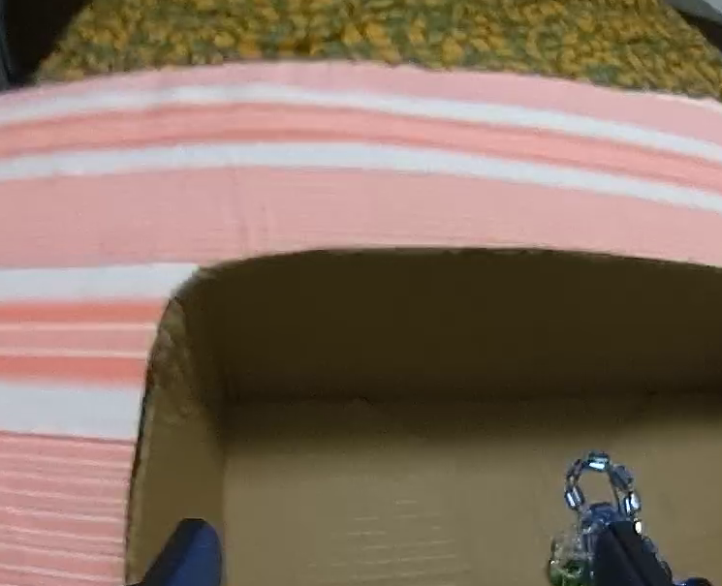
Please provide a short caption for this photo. Beaded trinket in a cardboard box
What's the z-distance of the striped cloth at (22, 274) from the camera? 274 mm
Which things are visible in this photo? The photo shows an open cardboard box, a small shiny beaded object, a pink and white striped cloth, a patterned yellow and green fabric, and dark gripper tips.
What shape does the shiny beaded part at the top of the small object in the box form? A loop
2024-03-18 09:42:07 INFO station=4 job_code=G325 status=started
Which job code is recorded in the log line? G325
